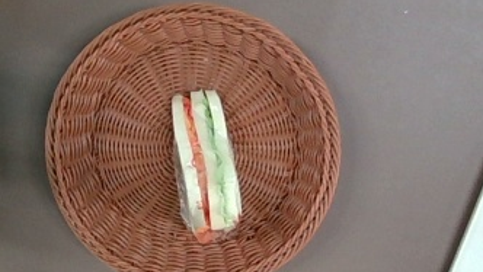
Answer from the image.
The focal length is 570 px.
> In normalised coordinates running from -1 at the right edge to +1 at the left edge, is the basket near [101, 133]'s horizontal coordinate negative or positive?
Positive.
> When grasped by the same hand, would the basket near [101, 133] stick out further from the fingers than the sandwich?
Yes.
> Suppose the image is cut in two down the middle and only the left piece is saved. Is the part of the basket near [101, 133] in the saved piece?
Yes.
